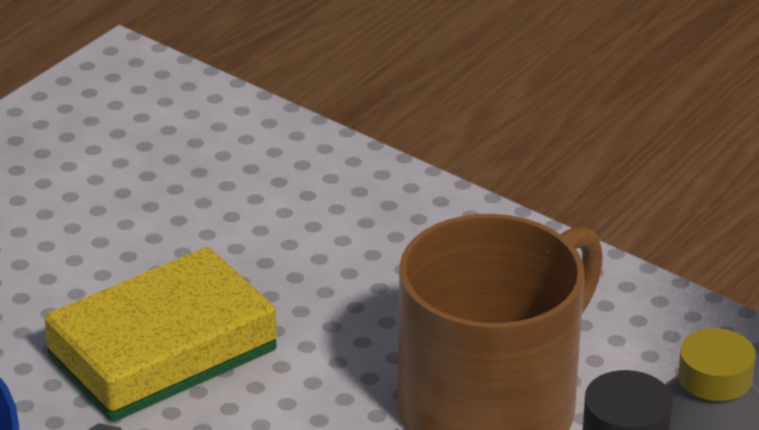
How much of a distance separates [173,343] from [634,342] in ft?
0.74

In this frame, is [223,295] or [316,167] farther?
[316,167]

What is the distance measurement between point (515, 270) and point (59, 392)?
0.22 meters

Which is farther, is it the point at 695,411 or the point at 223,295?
the point at 223,295

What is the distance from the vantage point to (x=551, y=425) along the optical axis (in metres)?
1.21

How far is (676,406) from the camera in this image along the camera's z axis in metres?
1.06

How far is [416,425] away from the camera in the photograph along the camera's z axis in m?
1.22

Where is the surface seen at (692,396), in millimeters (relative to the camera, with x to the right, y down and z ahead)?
(126, 73, 1058)

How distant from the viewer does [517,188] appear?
9.346 ft

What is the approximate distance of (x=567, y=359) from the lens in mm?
1199

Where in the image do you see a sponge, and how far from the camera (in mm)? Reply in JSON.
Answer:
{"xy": [160, 333], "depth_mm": 1246}

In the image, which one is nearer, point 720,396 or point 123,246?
point 720,396

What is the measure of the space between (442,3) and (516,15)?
0.09 metres

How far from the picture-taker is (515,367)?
118.0cm

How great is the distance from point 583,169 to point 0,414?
174.1cm

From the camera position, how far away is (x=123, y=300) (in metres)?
1.26

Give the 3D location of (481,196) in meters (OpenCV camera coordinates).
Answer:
(0.054, -0.010, 1.381)

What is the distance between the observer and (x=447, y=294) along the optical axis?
125.1 centimetres
